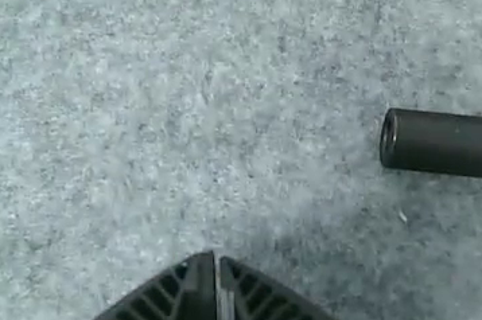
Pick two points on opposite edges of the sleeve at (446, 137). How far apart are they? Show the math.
Physical span ≈ 1.8 cm
Endpoints: (443, 174), (449, 113)
Span in the image = √((449 − 443)² + (174 − 113)²) = 61 px
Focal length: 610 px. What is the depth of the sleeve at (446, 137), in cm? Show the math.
Depth = focal length × physical span / span in the image = 610 × 1.8 / 61 = 18.0 cm
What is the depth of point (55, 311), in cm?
16.7
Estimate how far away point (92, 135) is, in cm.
18.9
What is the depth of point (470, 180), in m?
0.185
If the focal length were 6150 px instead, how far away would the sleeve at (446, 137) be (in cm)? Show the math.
Depth = focal length × physical span / span in the image = 6150 × 1.8 / 61 = 181.5 cm
